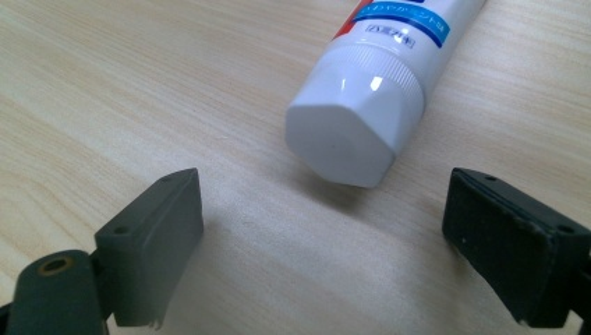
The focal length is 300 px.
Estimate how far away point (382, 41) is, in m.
0.088
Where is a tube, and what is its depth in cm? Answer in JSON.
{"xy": [356, 109], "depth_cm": 7.7}
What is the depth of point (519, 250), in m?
0.064
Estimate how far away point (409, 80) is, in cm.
8.4
